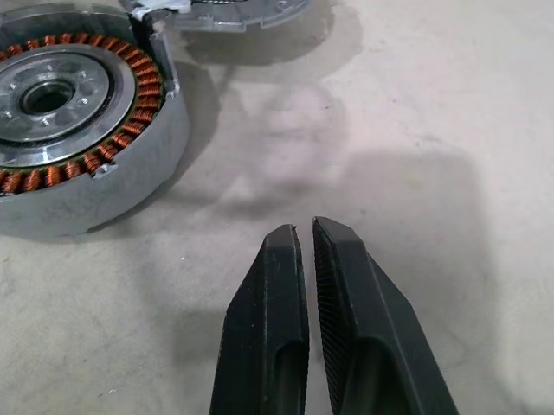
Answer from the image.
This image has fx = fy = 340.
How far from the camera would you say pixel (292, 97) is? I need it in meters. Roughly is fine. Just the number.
0.14
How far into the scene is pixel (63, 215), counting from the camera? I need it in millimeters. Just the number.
96
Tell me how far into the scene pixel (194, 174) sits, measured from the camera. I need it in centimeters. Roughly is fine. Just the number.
12
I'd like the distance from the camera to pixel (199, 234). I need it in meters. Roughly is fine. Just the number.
0.11
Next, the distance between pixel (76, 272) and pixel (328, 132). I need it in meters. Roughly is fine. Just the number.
0.10
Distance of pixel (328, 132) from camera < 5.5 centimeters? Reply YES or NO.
NO
